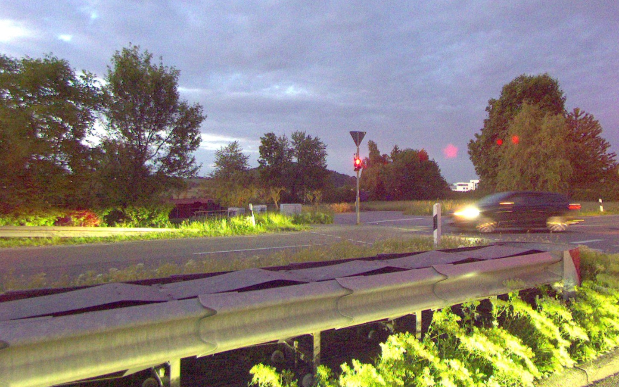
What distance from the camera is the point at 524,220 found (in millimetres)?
15204

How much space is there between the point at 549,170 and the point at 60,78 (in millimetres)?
32744

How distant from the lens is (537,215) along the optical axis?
601 inches

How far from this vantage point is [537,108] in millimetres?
37440

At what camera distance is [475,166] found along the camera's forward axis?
133ft

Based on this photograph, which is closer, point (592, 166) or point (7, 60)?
point (7, 60)

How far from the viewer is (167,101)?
1630 centimetres

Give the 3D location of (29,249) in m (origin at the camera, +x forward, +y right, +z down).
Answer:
(11.21, -7.43, 1.43)

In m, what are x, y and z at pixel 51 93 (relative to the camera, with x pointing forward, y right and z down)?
(14.60, -8.99, -3.35)

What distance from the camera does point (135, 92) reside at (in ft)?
51.8

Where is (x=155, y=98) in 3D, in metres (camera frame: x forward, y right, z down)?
(16.19, -5.95, -3.51)

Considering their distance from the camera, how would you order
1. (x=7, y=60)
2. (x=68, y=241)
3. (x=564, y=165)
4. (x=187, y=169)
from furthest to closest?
(x=564, y=165), (x=187, y=169), (x=7, y=60), (x=68, y=241)

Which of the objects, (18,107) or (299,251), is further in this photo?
(18,107)

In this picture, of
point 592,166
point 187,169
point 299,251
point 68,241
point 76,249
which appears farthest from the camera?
point 592,166

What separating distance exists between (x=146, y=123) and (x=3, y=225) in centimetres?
583

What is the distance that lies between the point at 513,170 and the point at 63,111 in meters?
32.1

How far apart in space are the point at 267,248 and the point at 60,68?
30.4 ft

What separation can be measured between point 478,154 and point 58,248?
38.2m

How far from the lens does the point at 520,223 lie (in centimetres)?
1519

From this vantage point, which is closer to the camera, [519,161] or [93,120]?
[93,120]

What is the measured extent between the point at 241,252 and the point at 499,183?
30972 millimetres

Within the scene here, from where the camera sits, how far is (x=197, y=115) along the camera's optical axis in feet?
57.7

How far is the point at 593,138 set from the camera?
35800 millimetres
